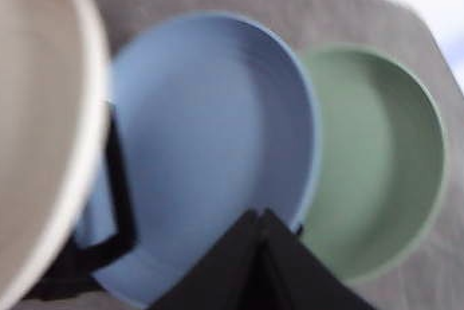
> How much reach is still needed along the approach axis to get level with the matte light-blue plate seen at (209,148)? Tell me briefly.
Estimated 271 mm.
> Is the matte light-blue plate seen at (209,148) left or right of the gripper, and by how much? Tell me briefly.
It's 34 mm left.
> Robot self-check: advance 100 mm in gripper direction; still short of the pale green plate seen at (382,153)?
Yes
> L/R offset to the pale green plate seen at (382,153) from the tips? Tell me briefly.
Roughly 101 mm right for the pale green plate seen at (382,153).
